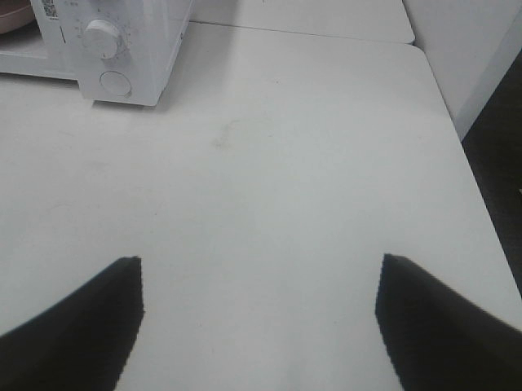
1. Would a person facing the camera need to reach to their right to get the microwave located at <117, 46>?
yes
2. Which vertical rule-of-thirds line is the microwave located at <117, 46> farther from: right or left?
right
